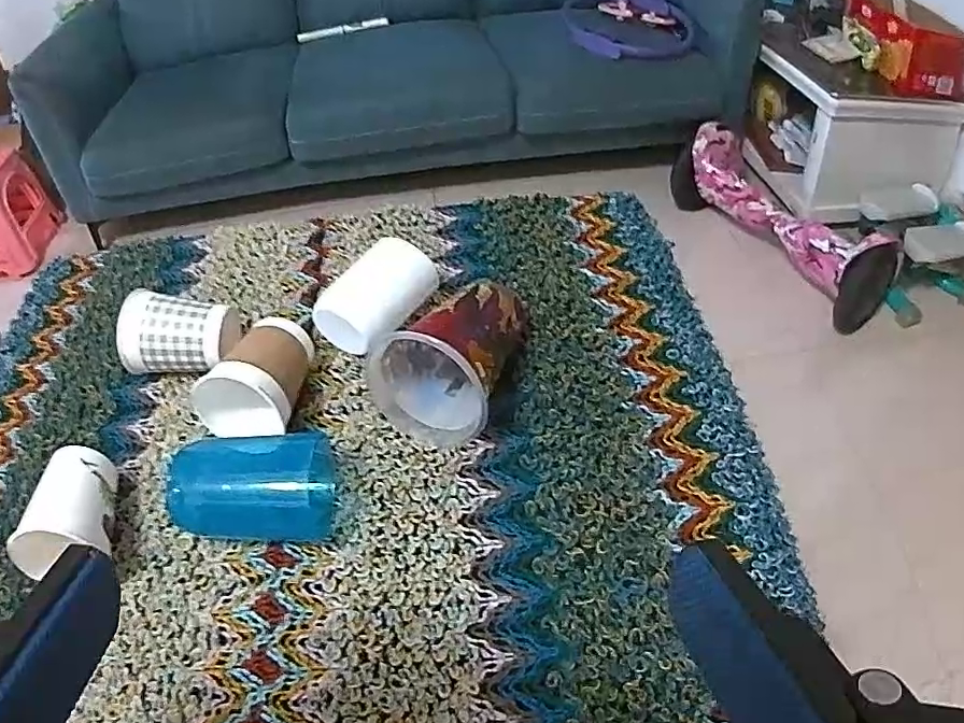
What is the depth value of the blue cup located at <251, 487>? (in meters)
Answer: 0.388
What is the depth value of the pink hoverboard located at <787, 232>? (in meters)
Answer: 1.342
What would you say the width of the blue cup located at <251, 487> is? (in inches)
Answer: 2.5
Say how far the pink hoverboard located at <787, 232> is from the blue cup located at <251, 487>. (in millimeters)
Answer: 1426
